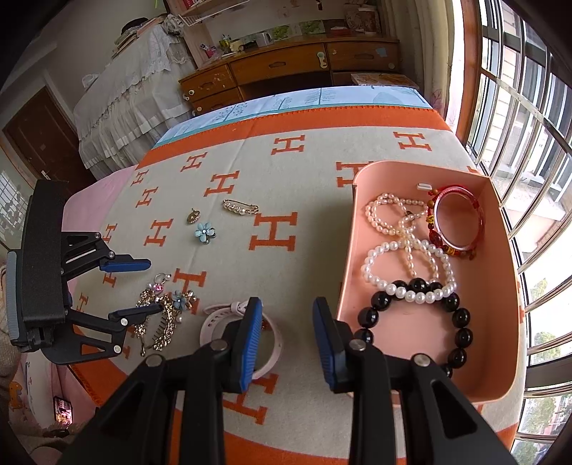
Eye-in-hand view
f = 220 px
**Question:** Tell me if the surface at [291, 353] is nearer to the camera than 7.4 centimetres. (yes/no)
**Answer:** No.

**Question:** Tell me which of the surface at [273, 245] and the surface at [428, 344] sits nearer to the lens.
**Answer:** The surface at [428, 344].

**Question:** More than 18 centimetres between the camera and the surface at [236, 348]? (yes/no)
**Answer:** No.

